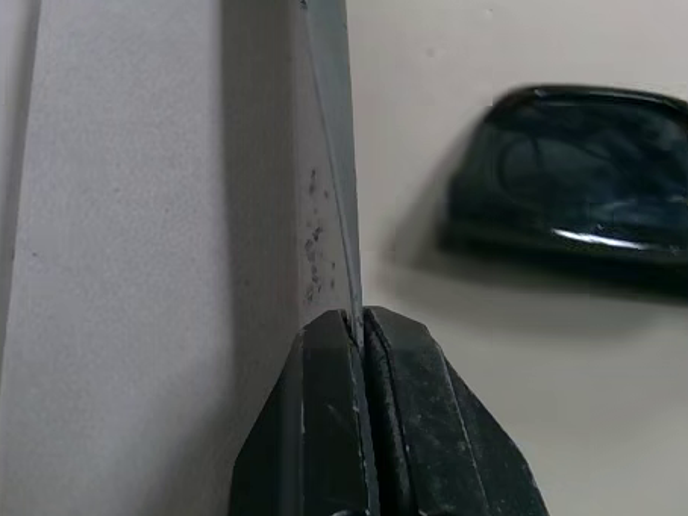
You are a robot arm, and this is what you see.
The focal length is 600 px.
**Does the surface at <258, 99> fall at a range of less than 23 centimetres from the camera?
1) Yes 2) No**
1

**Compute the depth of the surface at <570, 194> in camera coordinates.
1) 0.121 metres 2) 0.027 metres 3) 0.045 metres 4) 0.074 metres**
1

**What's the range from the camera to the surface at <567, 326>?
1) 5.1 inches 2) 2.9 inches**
1

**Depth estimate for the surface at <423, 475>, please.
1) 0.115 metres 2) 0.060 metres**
2

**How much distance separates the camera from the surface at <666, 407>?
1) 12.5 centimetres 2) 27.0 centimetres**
1

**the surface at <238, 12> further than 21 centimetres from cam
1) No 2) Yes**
1

